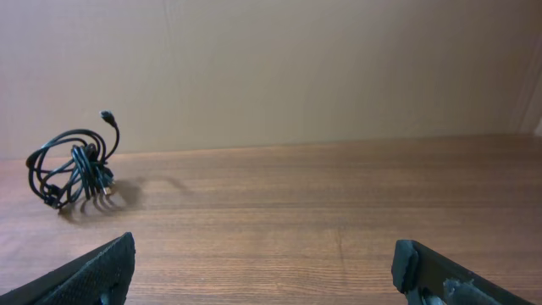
1. The surface at (x=336, y=225) or the surface at (x=297, y=50): which one is farther away from the camera?
The surface at (x=297, y=50) sits farther back.
2. For the surface at (x=428, y=190) and the surface at (x=376, y=102), which is farther from the camera?
The surface at (x=376, y=102).
3. What's the distance from my viewpoint to the surface at (x=478, y=70)? Roughly is fine.
I'd estimate 542 mm.
4. How much distance separates the camera from the surface at (x=235, y=286)? Roughly is fine.
302 mm from the camera.
5. depth of the surface at (x=105, y=47)
Roughly is fine.
Depth: 560 mm.
6. Straight-line distance, the surface at (x=478, y=70) to the surface at (x=336, y=225)? Roughly is fine.
450 mm or so.
